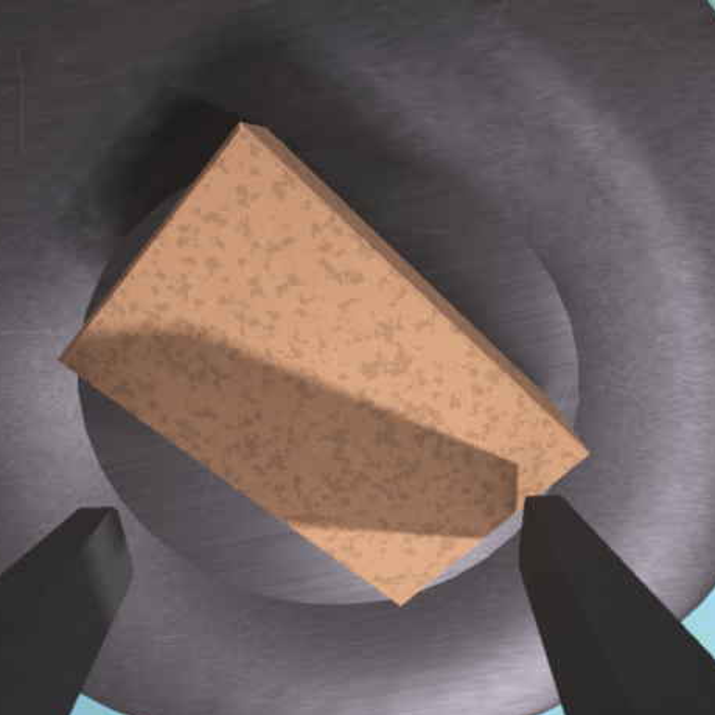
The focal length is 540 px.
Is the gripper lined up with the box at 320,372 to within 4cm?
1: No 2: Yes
2
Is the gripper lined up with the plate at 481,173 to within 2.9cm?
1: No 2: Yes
1
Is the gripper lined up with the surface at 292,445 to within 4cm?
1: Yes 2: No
1
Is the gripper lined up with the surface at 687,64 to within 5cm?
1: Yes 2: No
2
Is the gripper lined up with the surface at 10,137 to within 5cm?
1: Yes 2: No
2
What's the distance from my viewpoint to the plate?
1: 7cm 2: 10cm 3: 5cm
2
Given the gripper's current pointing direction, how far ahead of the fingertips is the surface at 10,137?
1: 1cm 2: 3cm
2
